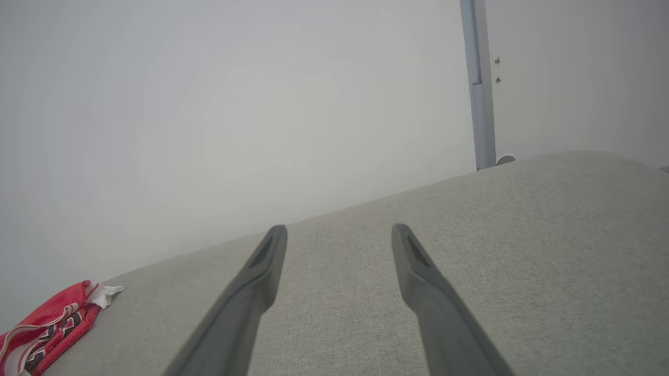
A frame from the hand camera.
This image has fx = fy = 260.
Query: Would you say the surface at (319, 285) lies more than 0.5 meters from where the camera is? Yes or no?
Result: no
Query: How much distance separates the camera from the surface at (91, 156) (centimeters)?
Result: approx. 59.9 centimeters
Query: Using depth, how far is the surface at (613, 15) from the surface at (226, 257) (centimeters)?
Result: approx. 89.9 centimeters
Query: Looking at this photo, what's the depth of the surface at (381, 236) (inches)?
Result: approx. 13.6 inches
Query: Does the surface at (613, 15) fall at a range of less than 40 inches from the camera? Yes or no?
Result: yes
